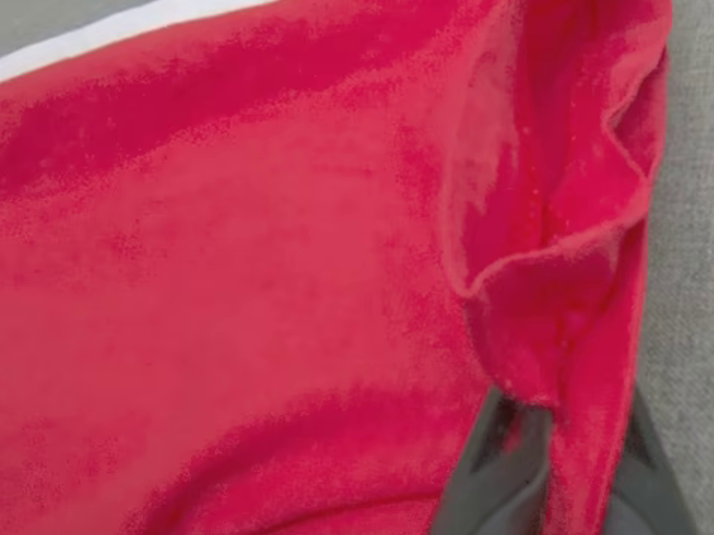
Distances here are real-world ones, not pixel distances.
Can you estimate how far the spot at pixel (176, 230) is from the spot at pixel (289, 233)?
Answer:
About 3.0 centimeters.
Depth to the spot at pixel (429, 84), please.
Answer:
Roughly 17.6 centimeters from the viewpoint.
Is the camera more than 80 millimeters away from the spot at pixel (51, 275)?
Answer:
Yes
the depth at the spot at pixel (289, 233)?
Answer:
The depth is 16.2 centimeters.
